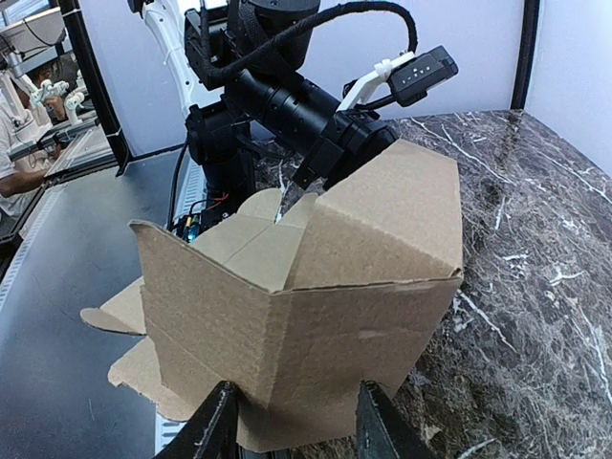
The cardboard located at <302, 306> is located 3.7 cm from the end effector's fingertips.
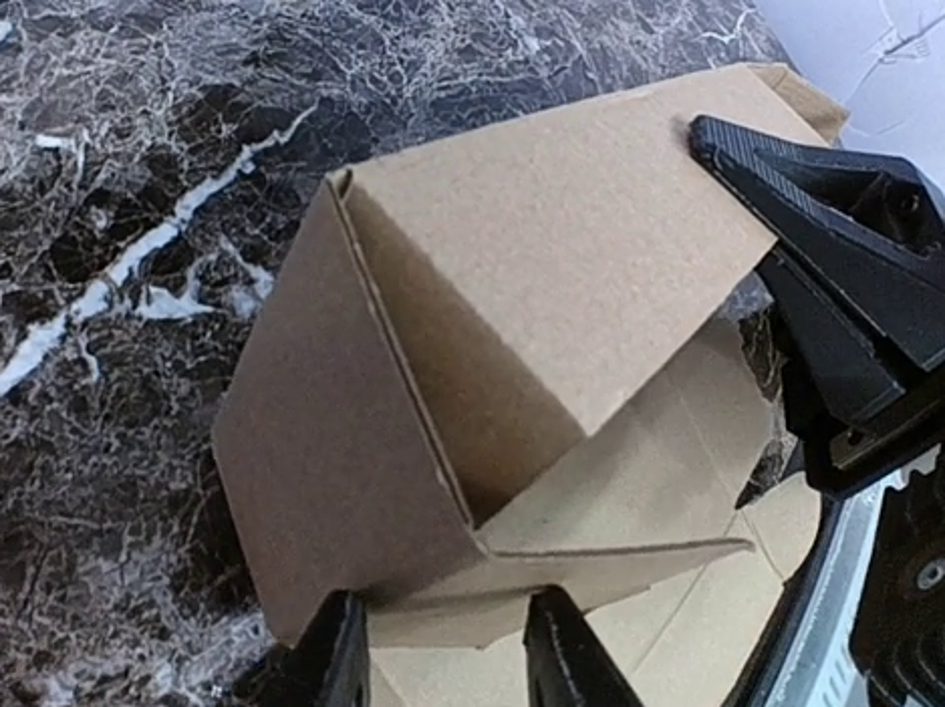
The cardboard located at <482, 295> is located 4.9 cm from the end effector's fingertips.
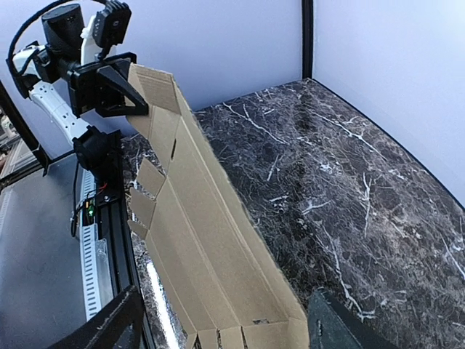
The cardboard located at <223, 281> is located 13.4 cm from the end effector's fingertips.
